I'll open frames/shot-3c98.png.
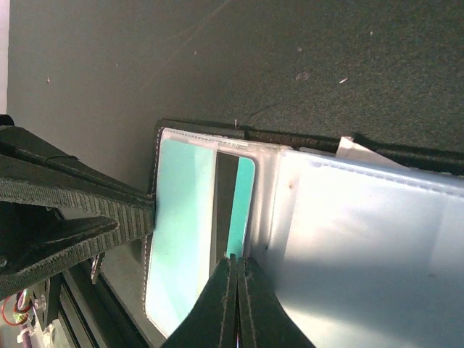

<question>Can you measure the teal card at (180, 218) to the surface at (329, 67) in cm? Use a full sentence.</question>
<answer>Measured point to point, the teal card at (180, 218) and the surface at (329, 67) are 8.0 centimeters apart.</answer>
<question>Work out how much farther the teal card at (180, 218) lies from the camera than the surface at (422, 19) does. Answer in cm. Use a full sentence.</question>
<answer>Subtracting the depth of the surface at (422, 19) from that of the teal card at (180, 218) gives 5.8 centimeters.</answer>
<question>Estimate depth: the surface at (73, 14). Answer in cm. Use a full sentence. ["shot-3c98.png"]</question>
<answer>From the look of it, the surface at (73, 14) is 22.6 centimeters from the camera.</answer>
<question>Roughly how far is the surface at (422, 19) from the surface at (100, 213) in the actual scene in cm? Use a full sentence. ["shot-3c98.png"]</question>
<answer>Taking depth into account, the surface at (422, 19) and the surface at (100, 213) are 12.2 centimeters apart.</answer>
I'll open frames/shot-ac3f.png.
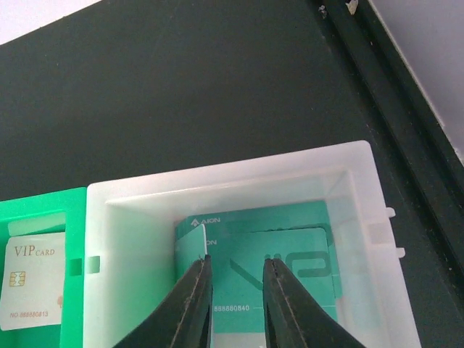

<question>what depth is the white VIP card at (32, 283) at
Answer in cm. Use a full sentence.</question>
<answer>Looking through the camera, the white VIP card at (32, 283) is about 17.6 centimeters away.</answer>
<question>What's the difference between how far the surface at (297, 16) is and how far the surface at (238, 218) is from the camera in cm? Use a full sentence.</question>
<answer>The camera's distance to the surface at (297, 16) is greater than its distance to the surface at (238, 218) by 5.2 centimeters.</answer>
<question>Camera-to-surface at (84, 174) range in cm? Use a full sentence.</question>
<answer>From the lens, the surface at (84, 174) is about 22.1 centimeters away.</answer>
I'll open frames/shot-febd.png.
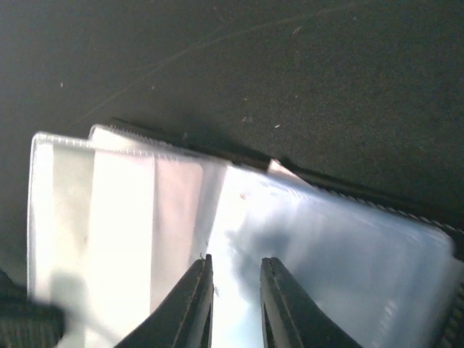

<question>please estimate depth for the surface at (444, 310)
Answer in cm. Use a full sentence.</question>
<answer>The surface at (444, 310) lies at roughly 8.0 centimeters from the camera.</answer>
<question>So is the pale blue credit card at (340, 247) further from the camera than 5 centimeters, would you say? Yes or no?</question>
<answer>Yes</answer>
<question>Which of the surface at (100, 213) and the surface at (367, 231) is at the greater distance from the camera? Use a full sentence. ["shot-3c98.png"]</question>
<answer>Looking at the surface at (100, 213) and the surface at (367, 231), the one further back is the surface at (100, 213).</answer>
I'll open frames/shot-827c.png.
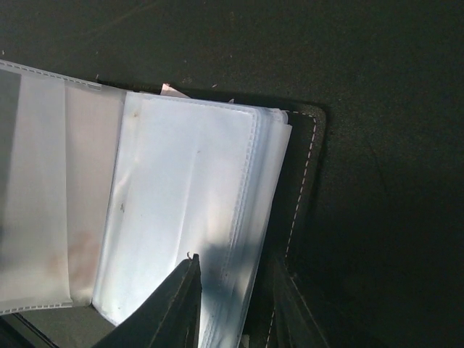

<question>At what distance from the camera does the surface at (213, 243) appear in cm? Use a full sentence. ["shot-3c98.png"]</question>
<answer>The surface at (213, 243) lies at roughly 10.7 centimeters from the camera.</answer>
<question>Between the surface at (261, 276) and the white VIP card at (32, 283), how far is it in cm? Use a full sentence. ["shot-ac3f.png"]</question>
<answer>distance from the white VIP card at (32, 283) to the surface at (261, 276) is roughly 14.3 centimeters</answer>
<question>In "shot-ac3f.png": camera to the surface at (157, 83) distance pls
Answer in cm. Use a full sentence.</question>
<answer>Measured from the camera, the surface at (157, 83) is 23.2 centimeters away.</answer>
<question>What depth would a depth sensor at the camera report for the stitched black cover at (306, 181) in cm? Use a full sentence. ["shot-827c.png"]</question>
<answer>The stitched black cover at (306, 181) has a depth from the camera of 9.6 centimeters.</answer>
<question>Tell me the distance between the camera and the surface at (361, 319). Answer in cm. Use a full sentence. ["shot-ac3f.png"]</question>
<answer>The surface at (361, 319) has a depth from the camera of 12.1 centimeters.</answer>
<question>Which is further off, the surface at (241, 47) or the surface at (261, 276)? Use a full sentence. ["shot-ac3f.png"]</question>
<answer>Out of the surface at (241, 47) and the surface at (261, 276), the one further from the camera is the surface at (241, 47).</answer>
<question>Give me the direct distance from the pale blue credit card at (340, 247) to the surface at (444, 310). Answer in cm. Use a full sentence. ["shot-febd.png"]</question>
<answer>A straight line from the pale blue credit card at (340, 247) to the surface at (444, 310) would be 3.2 centimeters long.</answer>
